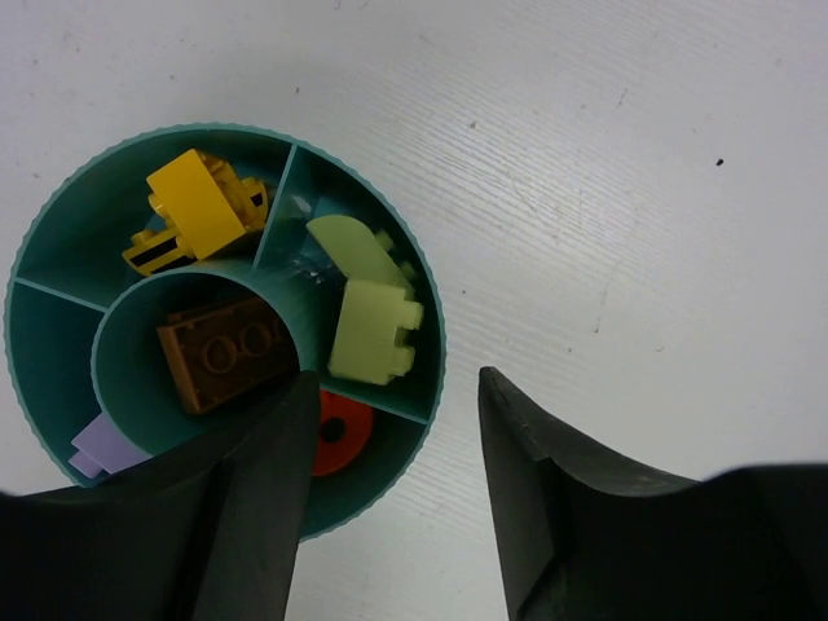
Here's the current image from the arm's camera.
Q1. Fingertips to the purple brick near x=97, y=446, what's the distance?
A1. From the fingertips, the distance to the purple brick near x=97, y=446 comes to 0.101 metres.

Q2. How far to the side of the end effector does the brown brick near x=227, y=352 lie?
A2. The horizontal offset in the image from the tool tip to the brown brick near x=227, y=352 is 0.062 metres to the left.

Q3. how far in front of the tool tip is the brown brick near x=227, y=352, along the approach
A3. The along-axis distance from the fingertips to the brown brick near x=227, y=352 works out to 0.025 metres.

